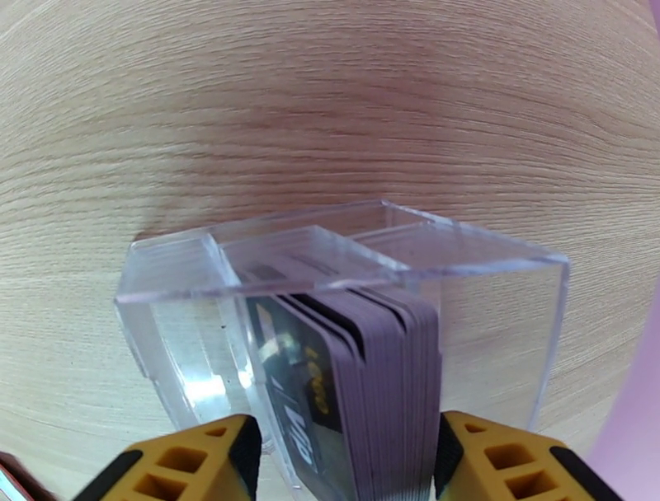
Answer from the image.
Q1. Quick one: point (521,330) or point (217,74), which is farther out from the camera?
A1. Point (521,330).

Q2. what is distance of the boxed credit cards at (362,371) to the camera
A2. Around 2.6 inches.

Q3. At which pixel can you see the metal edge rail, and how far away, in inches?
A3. Not in this picture.

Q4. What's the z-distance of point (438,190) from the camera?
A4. Around 4.6 inches.

